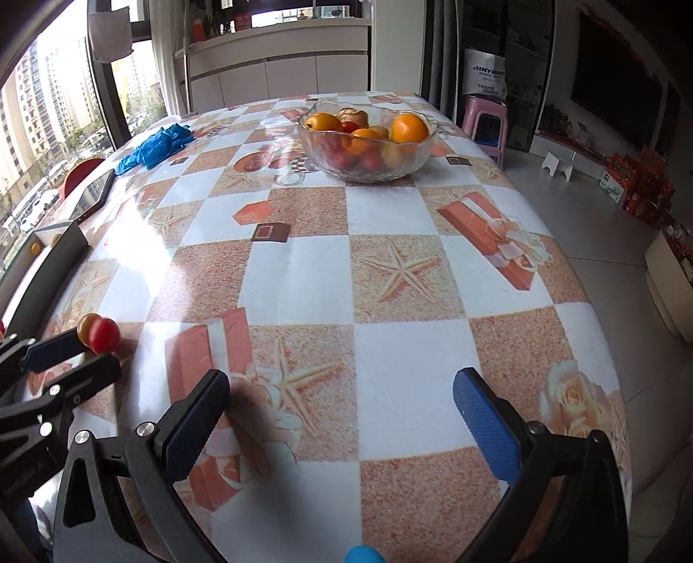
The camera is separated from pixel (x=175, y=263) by 16.1 centimeters.
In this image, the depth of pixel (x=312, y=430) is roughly 10.1 centimeters.
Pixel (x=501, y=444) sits 6.3 centimeters from the camera.
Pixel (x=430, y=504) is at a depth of 7.9 centimeters.
